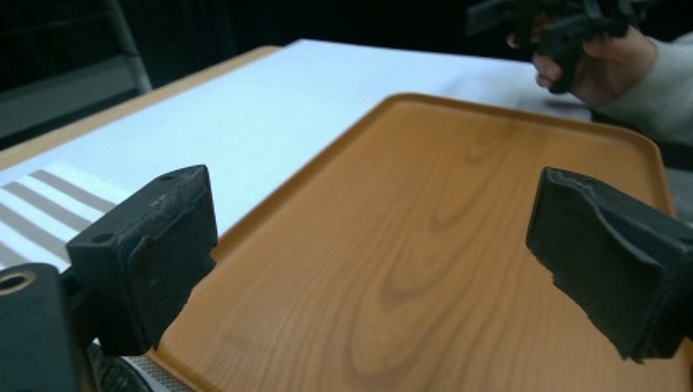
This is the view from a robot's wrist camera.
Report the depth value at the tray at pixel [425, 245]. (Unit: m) ~0.243 m
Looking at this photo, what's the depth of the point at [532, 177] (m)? ~0.303 m
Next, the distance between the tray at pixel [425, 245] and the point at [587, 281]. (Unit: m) ~0.171 m
